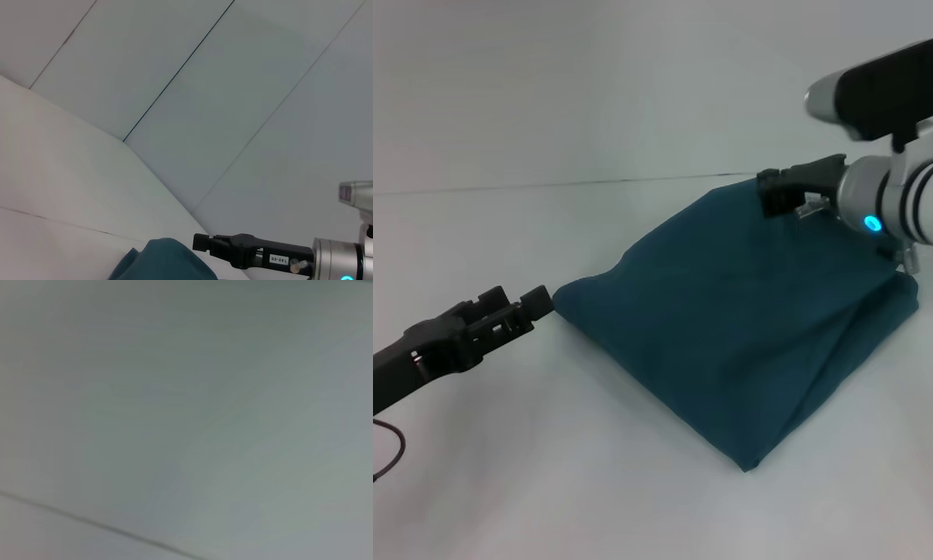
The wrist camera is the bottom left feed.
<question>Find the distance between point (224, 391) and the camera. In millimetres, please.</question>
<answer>528 millimetres</answer>
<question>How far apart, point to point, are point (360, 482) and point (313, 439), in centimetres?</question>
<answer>6.1 centimetres</answer>
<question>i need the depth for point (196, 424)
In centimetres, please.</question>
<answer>47.7 centimetres</answer>
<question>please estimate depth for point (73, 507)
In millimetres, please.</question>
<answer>385 millimetres</answer>
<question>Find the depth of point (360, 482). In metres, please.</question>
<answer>0.410 metres</answer>
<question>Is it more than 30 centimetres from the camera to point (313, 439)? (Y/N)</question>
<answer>Y</answer>
